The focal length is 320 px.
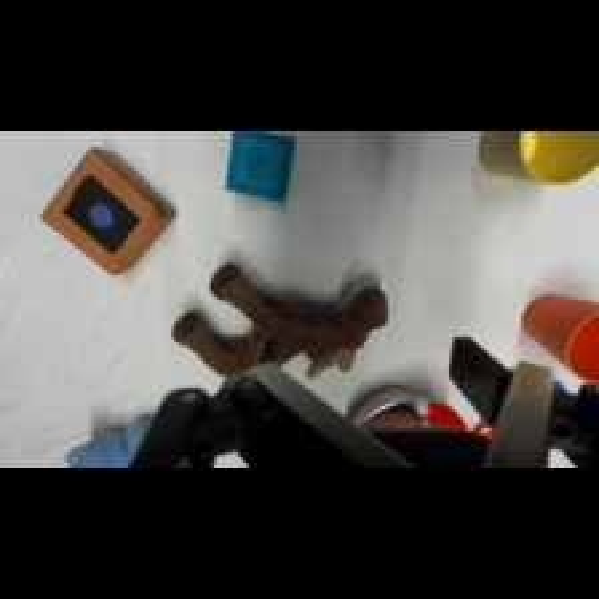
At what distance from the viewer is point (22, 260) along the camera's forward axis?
362mm

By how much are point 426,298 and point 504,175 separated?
0.483 ft

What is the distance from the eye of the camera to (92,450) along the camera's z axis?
0.409 metres

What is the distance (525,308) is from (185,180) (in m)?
0.419

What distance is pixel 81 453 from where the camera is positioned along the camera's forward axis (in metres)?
0.410

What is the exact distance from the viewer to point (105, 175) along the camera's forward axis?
0.305 m

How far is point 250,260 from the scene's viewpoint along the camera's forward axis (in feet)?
1.206

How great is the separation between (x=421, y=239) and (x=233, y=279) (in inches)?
8.36

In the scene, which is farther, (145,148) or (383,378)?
(383,378)

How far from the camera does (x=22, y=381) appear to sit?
0.404 m

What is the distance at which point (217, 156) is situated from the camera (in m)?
0.336

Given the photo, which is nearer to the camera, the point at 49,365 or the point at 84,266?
the point at 84,266

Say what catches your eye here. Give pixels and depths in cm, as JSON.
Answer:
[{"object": "blue cube", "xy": [260, 167], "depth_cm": 29.6}, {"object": "wooden block", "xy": [108, 209], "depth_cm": 31.4}]

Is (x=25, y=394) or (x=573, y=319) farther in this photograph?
(x=25, y=394)

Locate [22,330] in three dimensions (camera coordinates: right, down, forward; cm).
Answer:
(-33.1, 3.2, 38.5)

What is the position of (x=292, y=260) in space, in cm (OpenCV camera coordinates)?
(-0.9, -4.9, 36.9)

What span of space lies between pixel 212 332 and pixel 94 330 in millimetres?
140

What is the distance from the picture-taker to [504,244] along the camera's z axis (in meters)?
0.368
